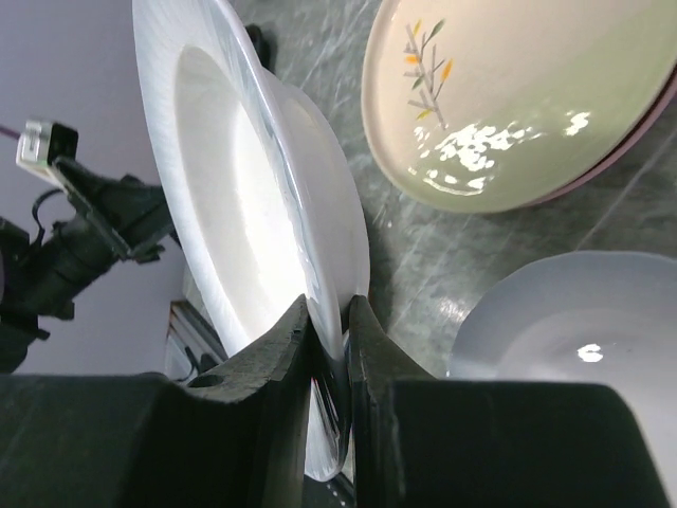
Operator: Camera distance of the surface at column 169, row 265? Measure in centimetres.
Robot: 80.4
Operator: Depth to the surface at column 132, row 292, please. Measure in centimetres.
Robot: 78.0
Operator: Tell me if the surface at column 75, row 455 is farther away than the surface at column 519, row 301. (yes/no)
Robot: no
